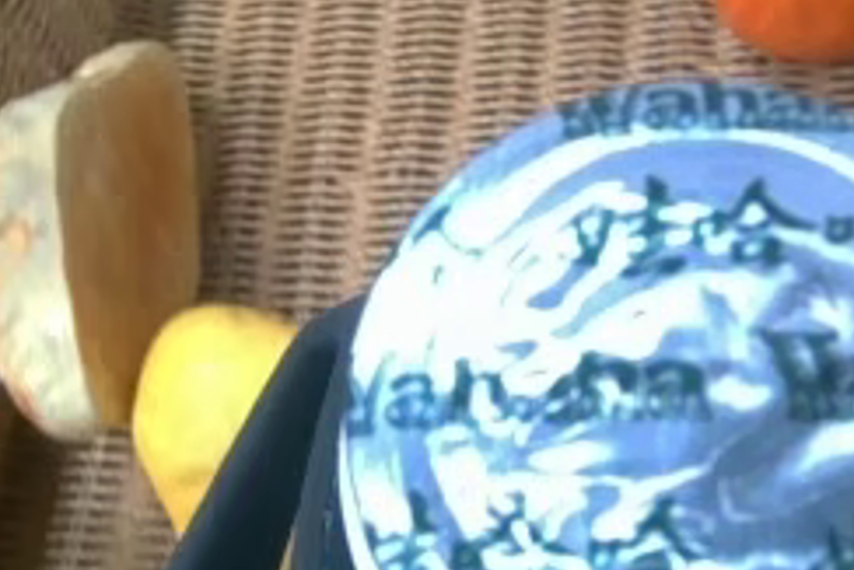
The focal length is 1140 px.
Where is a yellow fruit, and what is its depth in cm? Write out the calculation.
Position in the image: (218, 344)
Endpoints: (147, 475), (239, 310)
Size in pixels = √((239 − 147)² + (475 − 310)²) = 189 px
Actual size ≈ 4.6 cm
Distance from the camera = focal length × actual size ÷ size in pixels = 1140 × 4.6 ÷ 189 = 27.7 cm
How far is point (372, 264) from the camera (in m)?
0.361
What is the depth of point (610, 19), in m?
0.388
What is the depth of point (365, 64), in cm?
39.3
